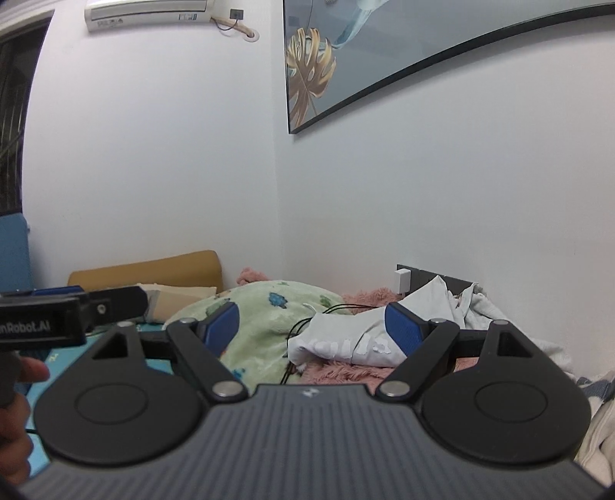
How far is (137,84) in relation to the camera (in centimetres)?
122.5

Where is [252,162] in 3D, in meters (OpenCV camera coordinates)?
(-0.330, -0.407, 1.550)

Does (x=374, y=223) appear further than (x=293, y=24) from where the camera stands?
No

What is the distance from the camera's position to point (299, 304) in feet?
2.357

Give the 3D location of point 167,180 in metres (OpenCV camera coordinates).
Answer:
(-0.760, -0.287, 1.363)

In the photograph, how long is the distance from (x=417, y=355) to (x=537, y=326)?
1.753 ft

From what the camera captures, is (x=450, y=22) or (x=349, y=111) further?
(x=349, y=111)

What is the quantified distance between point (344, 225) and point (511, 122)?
2.216ft

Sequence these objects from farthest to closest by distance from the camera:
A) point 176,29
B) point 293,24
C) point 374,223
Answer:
1. point 176,29
2. point 293,24
3. point 374,223

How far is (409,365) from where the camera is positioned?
6.5 cm

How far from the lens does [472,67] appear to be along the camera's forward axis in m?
0.461

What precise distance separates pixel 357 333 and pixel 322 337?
0.186ft

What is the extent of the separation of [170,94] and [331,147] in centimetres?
101.6

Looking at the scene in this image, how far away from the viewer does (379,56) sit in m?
0.676

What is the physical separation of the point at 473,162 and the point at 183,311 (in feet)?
2.854

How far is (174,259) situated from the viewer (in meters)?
1.363

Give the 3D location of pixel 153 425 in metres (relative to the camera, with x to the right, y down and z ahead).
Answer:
(-0.030, 0.036, 0.039)

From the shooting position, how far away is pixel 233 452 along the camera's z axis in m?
0.037

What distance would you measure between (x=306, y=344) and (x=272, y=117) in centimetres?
143.5

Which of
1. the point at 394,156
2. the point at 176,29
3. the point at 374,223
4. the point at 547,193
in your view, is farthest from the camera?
the point at 176,29

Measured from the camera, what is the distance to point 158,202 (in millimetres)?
1349

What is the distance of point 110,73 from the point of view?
113.8cm

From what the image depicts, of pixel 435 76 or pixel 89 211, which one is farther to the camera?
pixel 89 211
